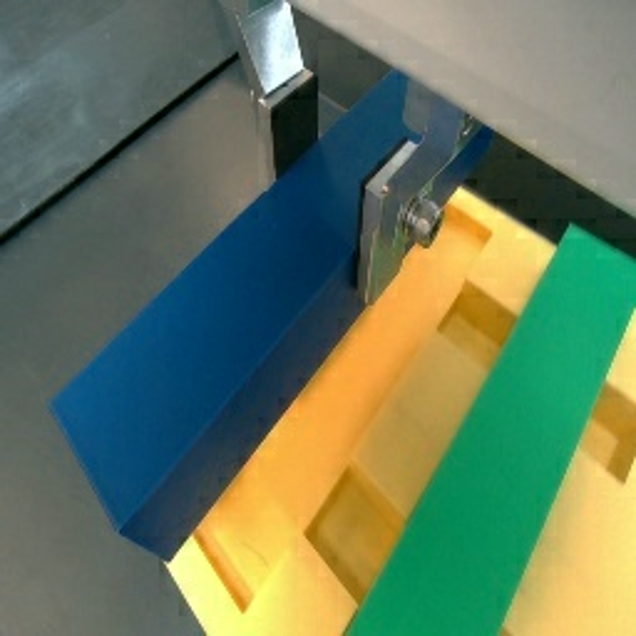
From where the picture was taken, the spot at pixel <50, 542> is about 225 mm away.
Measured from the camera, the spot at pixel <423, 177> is 121 mm away.
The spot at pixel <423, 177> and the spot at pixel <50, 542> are 252 mm apart.
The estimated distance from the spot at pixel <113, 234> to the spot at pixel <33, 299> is 71 mm.
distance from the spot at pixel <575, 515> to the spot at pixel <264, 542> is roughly 133 mm
